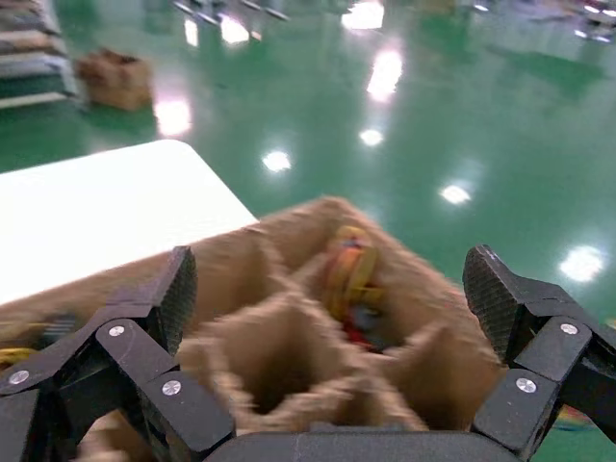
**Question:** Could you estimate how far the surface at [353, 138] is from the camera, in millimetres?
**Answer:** ~2842 millimetres

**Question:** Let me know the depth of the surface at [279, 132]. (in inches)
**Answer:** ~110.3 inches

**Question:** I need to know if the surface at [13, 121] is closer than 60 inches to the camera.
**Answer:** no

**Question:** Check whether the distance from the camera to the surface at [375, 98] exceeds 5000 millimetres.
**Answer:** no

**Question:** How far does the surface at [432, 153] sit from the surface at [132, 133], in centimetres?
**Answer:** ~193.3 centimetres

